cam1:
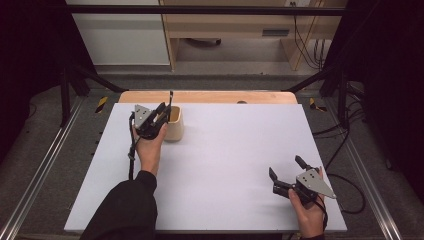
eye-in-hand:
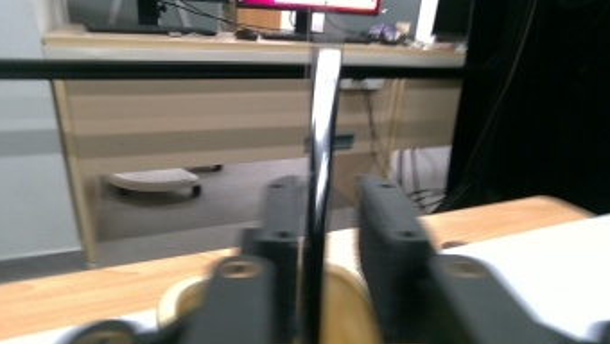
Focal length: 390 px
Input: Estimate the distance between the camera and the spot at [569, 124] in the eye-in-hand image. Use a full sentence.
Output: The spot at [569, 124] in the eye-in-hand image sits 1.35 m from the camera.
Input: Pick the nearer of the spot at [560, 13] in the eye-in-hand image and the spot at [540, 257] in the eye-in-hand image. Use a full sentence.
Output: In the comparison between the spot at [560, 13] in the eye-in-hand image and the spot at [540, 257] in the eye-in-hand image, the closer to the camera is the spot at [540, 257] in the eye-in-hand image.
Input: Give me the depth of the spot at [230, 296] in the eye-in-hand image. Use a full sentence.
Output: The spot at [230, 296] in the eye-in-hand image is at a depth of 0.07 m.
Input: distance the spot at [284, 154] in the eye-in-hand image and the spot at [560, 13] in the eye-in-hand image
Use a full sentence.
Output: The real-world distance between the spot at [284, 154] in the eye-in-hand image and the spot at [560, 13] in the eye-in-hand image is approximately 1.02 m.
